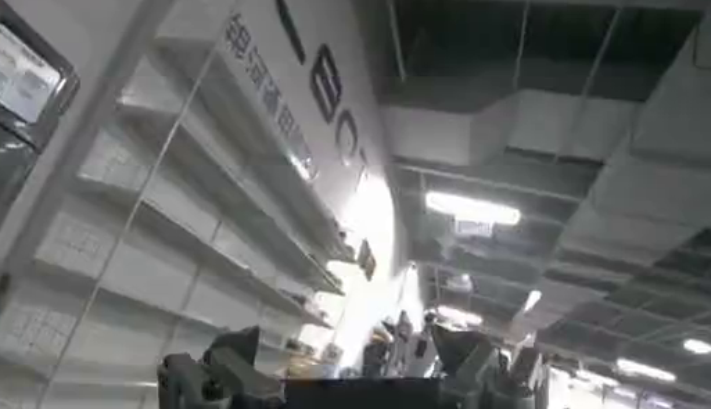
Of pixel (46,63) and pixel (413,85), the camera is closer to pixel (46,63).
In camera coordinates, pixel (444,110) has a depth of 476 centimetres.
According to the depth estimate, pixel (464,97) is 475 centimetres from the camera.
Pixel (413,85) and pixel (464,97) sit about 59 centimetres from each other.
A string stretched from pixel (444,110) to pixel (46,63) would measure 441 centimetres.
